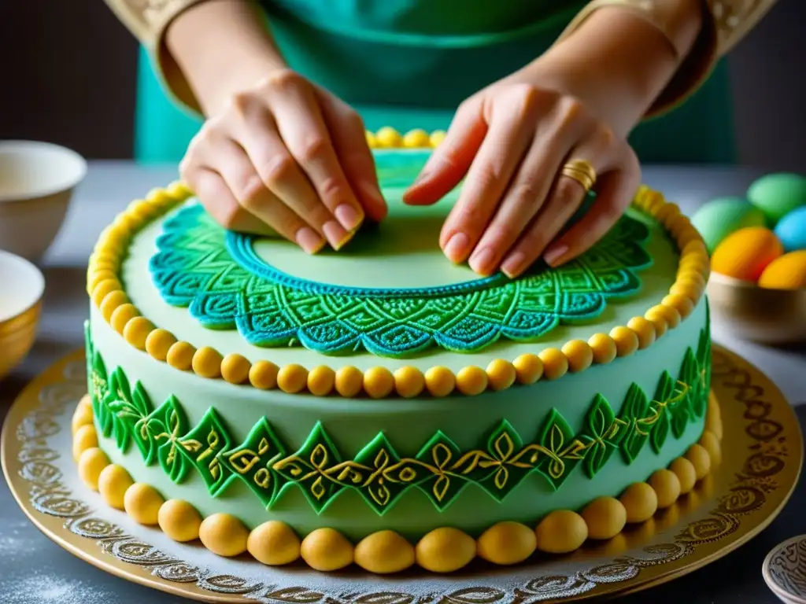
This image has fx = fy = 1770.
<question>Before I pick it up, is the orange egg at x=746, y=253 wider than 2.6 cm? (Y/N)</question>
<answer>Y</answer>
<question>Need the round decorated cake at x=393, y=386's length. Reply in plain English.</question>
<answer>Physically, the round decorated cake at x=393, y=386 is about 32.9 cm in length.</answer>
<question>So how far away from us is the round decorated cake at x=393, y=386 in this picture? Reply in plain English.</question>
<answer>The estimated depth of the round decorated cake at x=393, y=386 from the camera is 89.9 cm.</answer>
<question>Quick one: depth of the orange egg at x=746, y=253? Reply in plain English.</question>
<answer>The image puts the orange egg at x=746, y=253 at a depth of 115.3 cm.</answer>
